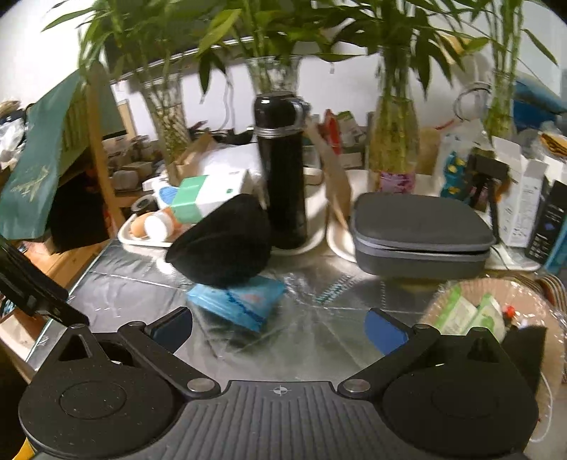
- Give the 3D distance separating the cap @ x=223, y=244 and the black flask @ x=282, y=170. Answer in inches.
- 5.1 inches.
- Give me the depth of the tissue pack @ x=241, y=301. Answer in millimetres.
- 351 millimetres.
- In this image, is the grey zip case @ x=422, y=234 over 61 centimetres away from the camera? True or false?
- False.
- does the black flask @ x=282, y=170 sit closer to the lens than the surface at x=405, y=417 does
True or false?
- False.
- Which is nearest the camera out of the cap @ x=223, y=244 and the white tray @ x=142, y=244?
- The cap.
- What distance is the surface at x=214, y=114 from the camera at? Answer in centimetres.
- 101.9 centimetres.
